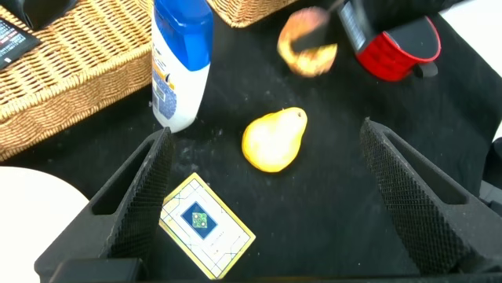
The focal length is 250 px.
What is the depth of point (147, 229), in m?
0.085
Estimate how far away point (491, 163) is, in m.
0.474
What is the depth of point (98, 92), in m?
0.258
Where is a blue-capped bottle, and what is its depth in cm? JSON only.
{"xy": [182, 16], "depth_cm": 15.9}
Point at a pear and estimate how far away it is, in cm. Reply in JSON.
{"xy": [272, 136], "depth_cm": 28.1}
